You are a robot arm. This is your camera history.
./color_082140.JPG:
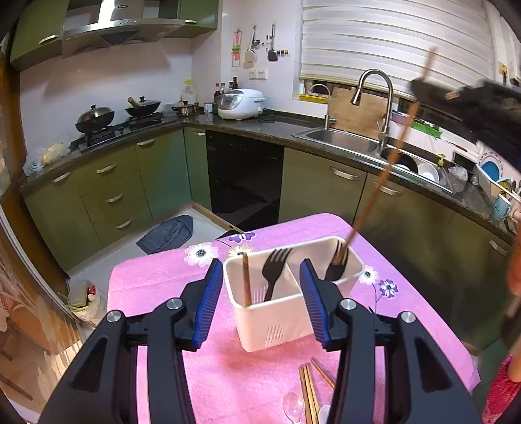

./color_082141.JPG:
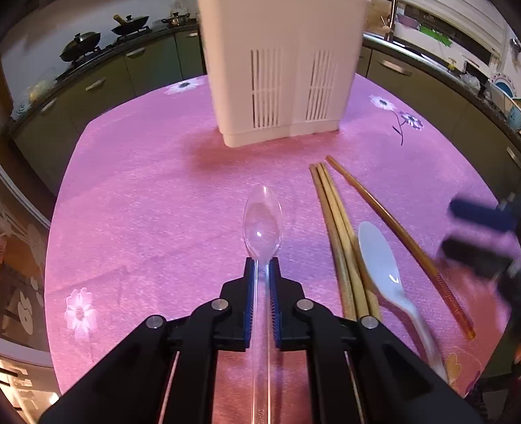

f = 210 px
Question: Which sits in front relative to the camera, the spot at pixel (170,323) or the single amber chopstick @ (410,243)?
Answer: the spot at pixel (170,323)

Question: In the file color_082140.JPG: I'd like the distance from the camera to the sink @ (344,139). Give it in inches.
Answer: 40.2 in

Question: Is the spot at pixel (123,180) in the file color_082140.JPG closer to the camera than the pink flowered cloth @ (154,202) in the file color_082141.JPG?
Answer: no

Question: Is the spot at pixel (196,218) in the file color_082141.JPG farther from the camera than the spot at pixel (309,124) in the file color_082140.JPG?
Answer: no

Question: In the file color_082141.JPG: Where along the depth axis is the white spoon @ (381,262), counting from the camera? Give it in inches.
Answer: 4.7 in

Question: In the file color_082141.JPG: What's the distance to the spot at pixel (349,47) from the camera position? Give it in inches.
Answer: 5.0 in

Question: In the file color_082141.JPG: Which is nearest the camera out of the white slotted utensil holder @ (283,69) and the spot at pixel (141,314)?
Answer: the spot at pixel (141,314)

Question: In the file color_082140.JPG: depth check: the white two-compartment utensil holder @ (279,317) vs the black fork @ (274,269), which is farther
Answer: the black fork

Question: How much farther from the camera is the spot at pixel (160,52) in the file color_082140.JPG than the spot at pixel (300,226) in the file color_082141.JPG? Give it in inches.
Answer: 47.1 in

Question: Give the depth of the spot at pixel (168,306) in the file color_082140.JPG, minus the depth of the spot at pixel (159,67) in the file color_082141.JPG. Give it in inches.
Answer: -39.3 in

